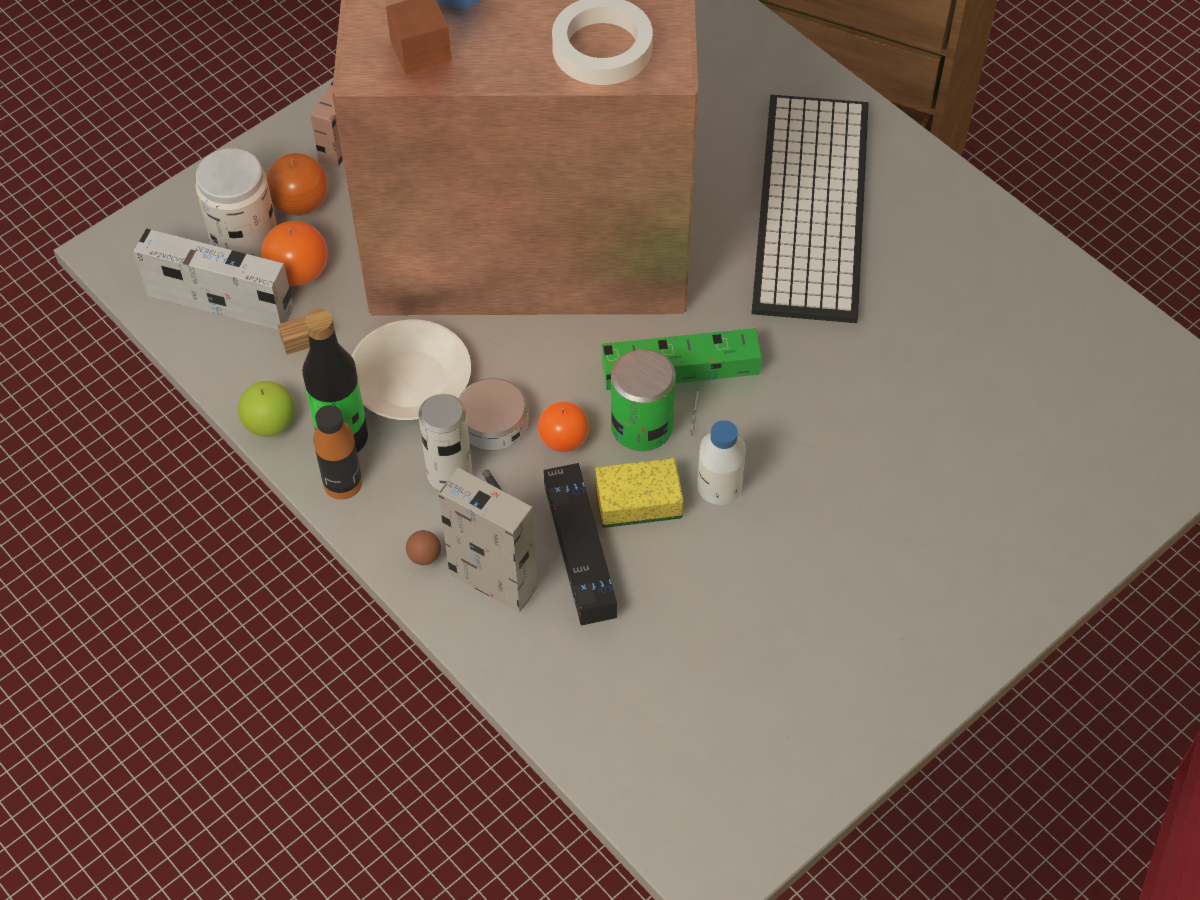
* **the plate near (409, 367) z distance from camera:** 2.40 m.
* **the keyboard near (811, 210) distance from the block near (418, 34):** 0.64 m.
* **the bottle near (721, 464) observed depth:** 2.22 m.
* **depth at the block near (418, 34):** 2.09 m.
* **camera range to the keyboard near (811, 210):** 2.51 m.
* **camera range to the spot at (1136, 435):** 2.34 m.
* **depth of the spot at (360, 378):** 2.37 m.
